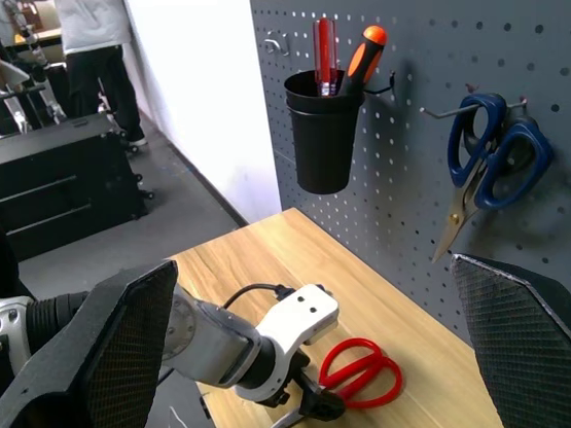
Operator: Tell me how far it is between the blue handle at <525, 131> and the black cup at <323, 120>. [inches] Leave out the unit.
Robot: 7.2
Operator: How wide is the blue handle at <525, 131> from the gripper's point of view? [inches] Leave out the unit.
Robot: 1.5
Operator: Which is closest to the camera between the black cup and the blue handle at <525, 131>?
Robot: blue handle
Operator: How much does the blue handle at <525, 131> measure along its longest side? [inches] Leave out the unit.
Robot: 2.9
